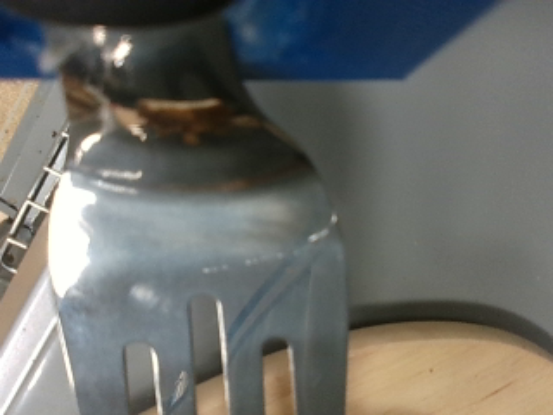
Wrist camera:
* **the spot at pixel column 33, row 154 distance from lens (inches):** 11.6
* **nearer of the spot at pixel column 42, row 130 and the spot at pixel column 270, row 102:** spot at pixel column 270, row 102
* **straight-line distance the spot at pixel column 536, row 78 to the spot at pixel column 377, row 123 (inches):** 1.5
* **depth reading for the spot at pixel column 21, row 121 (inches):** 11.6
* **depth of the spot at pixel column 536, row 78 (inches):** 4.9
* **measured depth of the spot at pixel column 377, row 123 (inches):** 4.9
